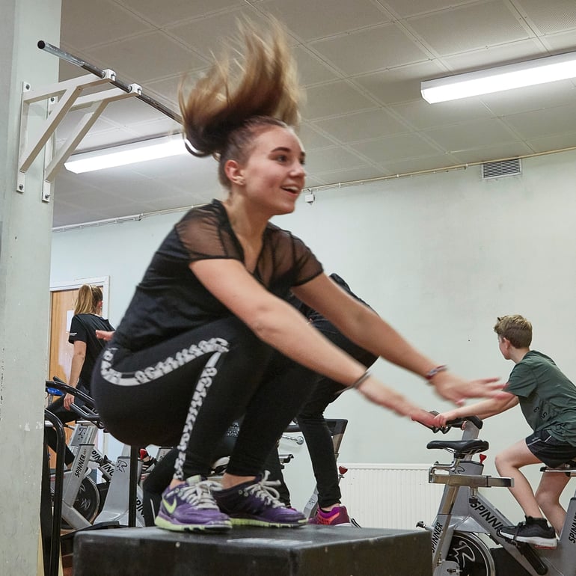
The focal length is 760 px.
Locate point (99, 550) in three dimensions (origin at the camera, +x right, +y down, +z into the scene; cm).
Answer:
(-38, 52, 151)

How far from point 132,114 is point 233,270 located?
14.6 ft

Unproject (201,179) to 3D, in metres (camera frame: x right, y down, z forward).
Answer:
(-0.80, -1.00, 6.99)

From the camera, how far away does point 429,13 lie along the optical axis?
14.0 feet

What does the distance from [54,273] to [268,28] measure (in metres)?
5.24

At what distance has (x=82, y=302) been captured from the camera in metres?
5.05

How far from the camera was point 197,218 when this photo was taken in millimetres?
1538

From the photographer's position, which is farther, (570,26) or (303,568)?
(570,26)

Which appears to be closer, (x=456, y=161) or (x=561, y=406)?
(x=561, y=406)

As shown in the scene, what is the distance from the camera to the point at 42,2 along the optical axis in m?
3.37

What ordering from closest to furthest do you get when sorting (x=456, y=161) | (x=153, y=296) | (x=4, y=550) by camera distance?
(x=153, y=296) → (x=4, y=550) → (x=456, y=161)

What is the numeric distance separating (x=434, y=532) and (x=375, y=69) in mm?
2872

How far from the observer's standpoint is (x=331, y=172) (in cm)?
687

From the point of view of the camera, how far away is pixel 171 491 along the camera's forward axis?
4.86ft

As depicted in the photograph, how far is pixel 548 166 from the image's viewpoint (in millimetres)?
6277

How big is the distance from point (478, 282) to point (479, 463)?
2.38 m

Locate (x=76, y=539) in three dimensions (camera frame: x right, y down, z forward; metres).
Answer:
(-0.43, 0.51, 1.55)

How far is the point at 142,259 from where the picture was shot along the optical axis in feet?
26.5

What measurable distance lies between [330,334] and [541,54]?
3117mm

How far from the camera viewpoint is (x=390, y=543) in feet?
4.94

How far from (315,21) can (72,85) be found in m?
1.82

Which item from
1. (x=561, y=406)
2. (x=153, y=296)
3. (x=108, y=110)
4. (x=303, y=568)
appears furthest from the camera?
(x=108, y=110)

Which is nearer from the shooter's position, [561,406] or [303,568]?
[303,568]
